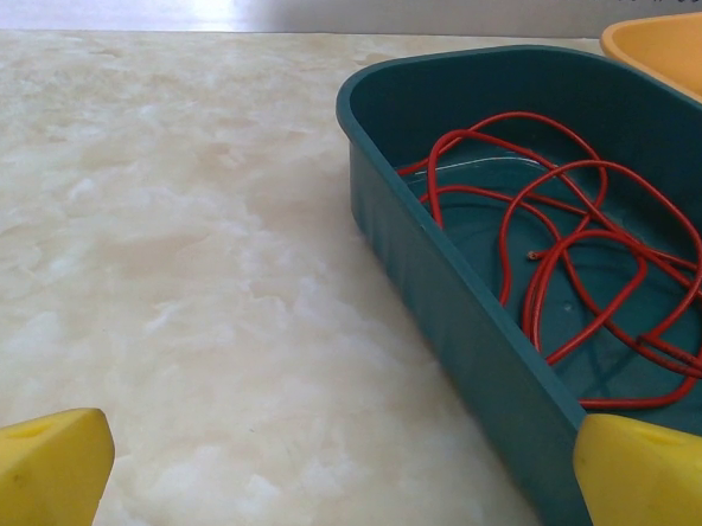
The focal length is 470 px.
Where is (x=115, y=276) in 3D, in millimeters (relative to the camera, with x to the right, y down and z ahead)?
(-106, 6, 207)

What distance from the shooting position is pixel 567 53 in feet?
0.81

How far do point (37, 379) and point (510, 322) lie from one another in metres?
0.17

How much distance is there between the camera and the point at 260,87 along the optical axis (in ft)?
1.10

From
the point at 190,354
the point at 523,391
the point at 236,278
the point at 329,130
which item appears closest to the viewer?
the point at 523,391

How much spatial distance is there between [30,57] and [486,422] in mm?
404

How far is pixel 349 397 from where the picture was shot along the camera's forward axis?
17.5 centimetres

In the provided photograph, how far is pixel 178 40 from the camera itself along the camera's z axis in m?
0.38

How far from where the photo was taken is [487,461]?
16.2 cm

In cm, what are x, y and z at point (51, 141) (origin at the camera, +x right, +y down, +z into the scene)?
(-18.0, -7.3, 27.4)

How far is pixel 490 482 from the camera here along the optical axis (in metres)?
0.16

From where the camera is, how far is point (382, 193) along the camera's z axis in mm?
168

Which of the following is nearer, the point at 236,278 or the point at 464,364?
the point at 464,364

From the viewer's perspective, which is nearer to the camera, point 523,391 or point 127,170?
point 523,391

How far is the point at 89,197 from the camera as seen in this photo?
24.2cm

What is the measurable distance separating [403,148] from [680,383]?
162mm

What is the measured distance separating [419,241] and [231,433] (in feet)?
0.30

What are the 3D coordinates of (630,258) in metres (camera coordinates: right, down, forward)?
(0.138, -0.002, 0.232)

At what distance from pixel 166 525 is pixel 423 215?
0.12m

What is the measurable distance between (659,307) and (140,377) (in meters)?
0.22

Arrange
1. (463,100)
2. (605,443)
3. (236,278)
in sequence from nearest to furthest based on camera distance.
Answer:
(605,443) < (236,278) < (463,100)

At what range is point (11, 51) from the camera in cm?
35.1

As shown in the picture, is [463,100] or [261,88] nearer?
[463,100]
